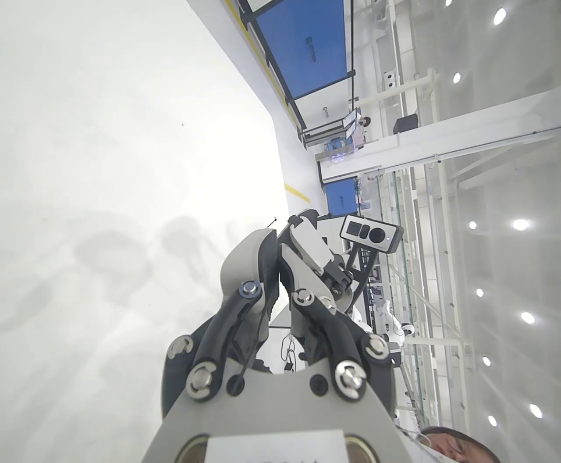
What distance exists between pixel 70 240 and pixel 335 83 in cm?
327.5

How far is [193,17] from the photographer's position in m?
0.315

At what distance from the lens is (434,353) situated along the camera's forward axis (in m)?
4.058

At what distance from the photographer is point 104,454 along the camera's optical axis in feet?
0.478

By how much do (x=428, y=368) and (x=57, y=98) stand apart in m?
5.866

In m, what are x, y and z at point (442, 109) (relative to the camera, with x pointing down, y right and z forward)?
(-2.352, 2.876, 3.384)

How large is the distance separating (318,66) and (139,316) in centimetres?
297.2

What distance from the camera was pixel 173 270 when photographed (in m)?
0.233

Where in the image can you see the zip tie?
(272, 222)

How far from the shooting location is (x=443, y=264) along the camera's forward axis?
3883mm

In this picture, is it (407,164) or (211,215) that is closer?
(211,215)

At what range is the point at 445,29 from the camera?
2997mm

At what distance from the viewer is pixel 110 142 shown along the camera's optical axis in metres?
0.186

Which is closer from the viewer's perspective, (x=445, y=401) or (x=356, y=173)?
(x=356, y=173)

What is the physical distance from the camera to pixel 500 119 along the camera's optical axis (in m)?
2.131

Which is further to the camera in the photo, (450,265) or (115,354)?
(450,265)

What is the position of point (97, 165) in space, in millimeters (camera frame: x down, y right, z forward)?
(-71, -161, 174)

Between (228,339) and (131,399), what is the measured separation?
0.179 metres
